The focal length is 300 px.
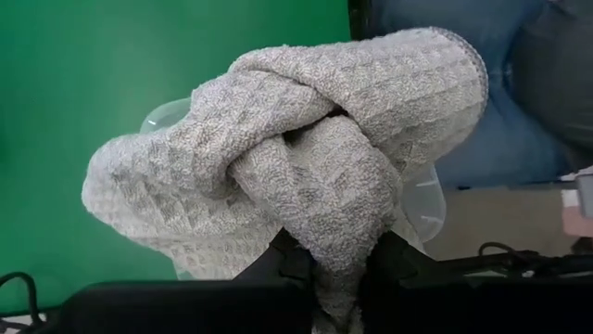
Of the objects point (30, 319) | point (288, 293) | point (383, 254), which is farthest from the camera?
point (30, 319)

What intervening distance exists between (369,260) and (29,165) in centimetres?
48.2

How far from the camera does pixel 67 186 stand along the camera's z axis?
39.1 cm

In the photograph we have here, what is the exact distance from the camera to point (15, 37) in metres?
0.388

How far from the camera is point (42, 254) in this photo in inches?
15.08

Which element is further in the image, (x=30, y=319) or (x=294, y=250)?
(x=30, y=319)

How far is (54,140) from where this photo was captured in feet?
1.283

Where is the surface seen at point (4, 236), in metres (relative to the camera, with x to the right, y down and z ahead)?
(-0.377, 0.084, 0.379)

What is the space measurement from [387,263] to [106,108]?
1.481 feet

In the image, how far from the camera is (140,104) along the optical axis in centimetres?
40.9

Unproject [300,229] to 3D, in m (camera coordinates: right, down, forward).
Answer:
(0.000, 0.016, 0.079)

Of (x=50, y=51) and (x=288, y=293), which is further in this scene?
(x=50, y=51)

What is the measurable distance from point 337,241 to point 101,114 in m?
0.437

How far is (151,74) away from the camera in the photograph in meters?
0.412

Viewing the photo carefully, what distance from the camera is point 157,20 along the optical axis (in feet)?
1.358

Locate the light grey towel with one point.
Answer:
(306,167)

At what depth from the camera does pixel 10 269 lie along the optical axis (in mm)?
377

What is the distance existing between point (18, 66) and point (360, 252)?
0.517 metres
